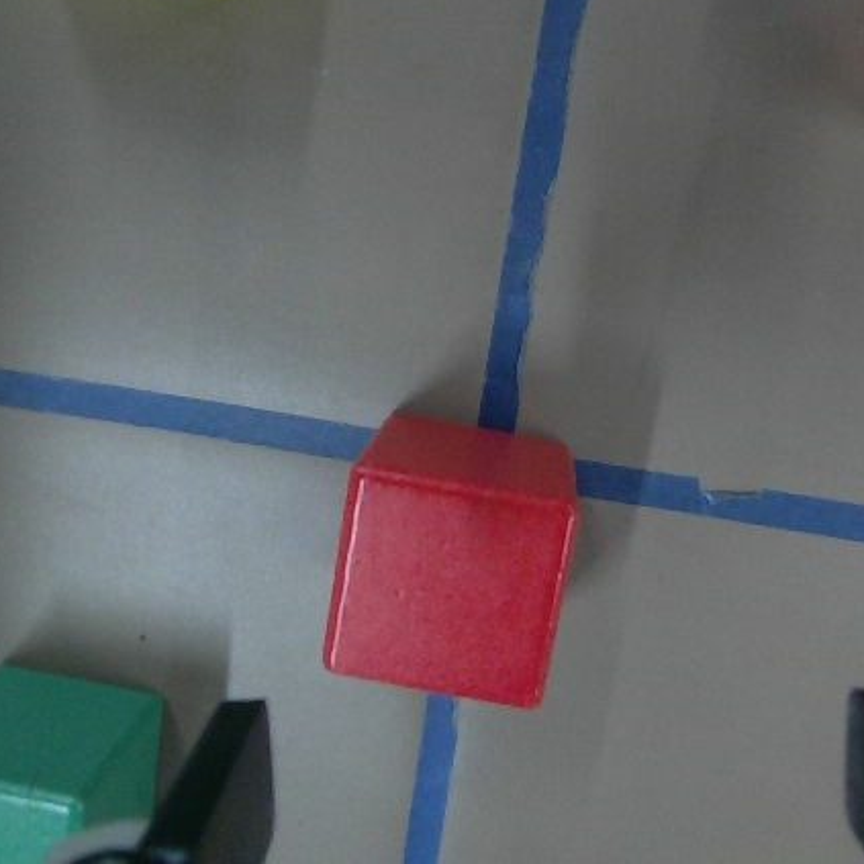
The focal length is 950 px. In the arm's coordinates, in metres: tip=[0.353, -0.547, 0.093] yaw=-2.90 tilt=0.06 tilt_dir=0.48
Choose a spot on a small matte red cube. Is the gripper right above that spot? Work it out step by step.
Small matte red cube: pixel (454, 558)
Going straight down, the gripper lands at: (550, 617)
Error right in the picture ~ -0.020 m
Error up in the picture ~ 0.013 m
Picture right, in the arm's axes = (cos(yaw), sin(yaw)) = (cos(-2.90), sin(-2.90)) = (-0.971, -0.239)
Picture up, in the arm's axes = (-sin(yaw), cos(yaw)) = (0.239, -0.971)
Move = error right * picture right + error up * picture up = -0.020 * (-0.971, -0.239) + 0.013 * (0.239, -0.971) = (0.023, -0.008) m
Target = tip + move = (0.353, -0.547) + (0.023, -0.008) = (0.376, -0.555) m
Distance to move = sqrt(0.023**2 + (-0.008)**2) = 0.024 m
Lined up (within 0.02 m)? 0.024 >= 0.02, so no
